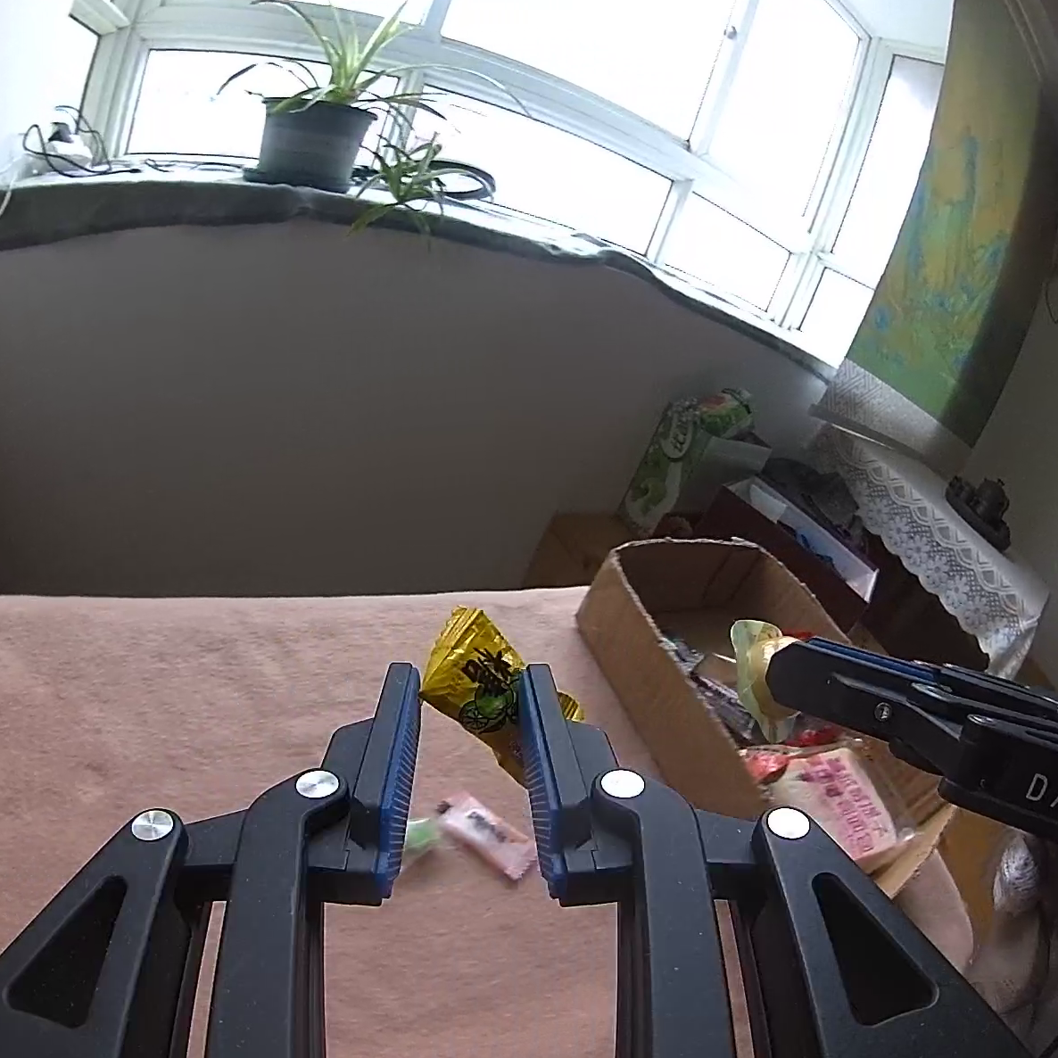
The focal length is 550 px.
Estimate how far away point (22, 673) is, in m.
0.200
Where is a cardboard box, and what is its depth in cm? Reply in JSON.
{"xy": [660, 587], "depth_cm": 37.0}
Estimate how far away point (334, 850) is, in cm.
7.0
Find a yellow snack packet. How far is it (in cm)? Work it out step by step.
Pixel: (472, 668)
Edges: (463, 726), (521, 659)
Apparent span = sqrt((521 - 463)^2 + (726 - 659)^2) = 89 px
Actual span: about 2.1 cm
Depth = focal length * actual span / apparent span = 550 * 2.1 / 89 = 13.0 cm
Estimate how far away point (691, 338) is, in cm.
81.8
